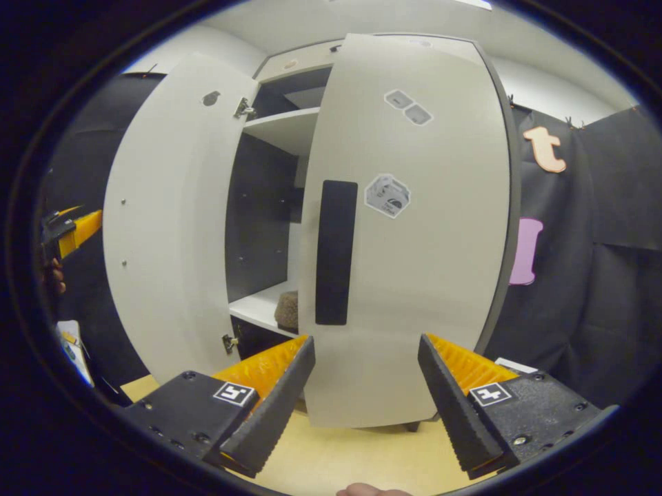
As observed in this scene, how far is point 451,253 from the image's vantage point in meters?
0.246

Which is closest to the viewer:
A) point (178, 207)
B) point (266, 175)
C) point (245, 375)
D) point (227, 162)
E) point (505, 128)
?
point (245, 375)

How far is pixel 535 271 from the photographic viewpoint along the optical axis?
0.582m

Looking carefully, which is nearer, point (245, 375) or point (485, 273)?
point (245, 375)

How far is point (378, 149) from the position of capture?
0.252 m

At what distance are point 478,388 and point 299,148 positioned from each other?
0.648 metres

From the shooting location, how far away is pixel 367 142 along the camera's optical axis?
25.4cm

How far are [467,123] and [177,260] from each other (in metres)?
0.508

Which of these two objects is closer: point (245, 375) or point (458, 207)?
point (245, 375)

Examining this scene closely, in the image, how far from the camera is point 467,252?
23.8 centimetres

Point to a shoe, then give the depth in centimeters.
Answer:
[287,310], 37.6 centimeters

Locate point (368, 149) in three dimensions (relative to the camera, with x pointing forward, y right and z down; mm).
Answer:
(255, 44, -145)

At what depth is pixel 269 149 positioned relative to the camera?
51.9 cm

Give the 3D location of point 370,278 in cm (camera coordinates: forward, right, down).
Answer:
(27.8, 5.1, 4.5)

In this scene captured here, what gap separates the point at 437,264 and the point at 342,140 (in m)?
0.222

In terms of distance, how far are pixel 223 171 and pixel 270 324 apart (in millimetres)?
355

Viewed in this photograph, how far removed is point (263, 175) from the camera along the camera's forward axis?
52.0 cm

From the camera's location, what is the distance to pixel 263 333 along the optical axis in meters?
0.559
